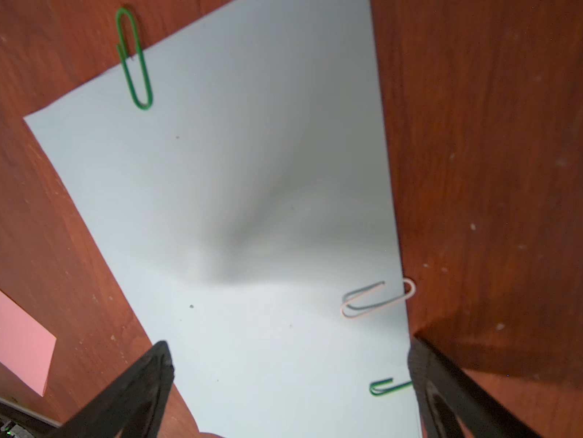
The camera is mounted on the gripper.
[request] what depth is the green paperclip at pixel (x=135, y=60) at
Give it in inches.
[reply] 3.3 inches
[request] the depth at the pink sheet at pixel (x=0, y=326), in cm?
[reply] 22.4 centimeters
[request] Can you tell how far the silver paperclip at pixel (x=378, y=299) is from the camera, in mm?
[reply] 93 millimeters
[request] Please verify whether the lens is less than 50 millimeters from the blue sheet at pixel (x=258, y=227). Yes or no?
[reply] no
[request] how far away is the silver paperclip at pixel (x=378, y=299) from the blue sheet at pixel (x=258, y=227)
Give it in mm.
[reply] 52 millimeters
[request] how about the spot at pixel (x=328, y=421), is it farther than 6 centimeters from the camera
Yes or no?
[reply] yes
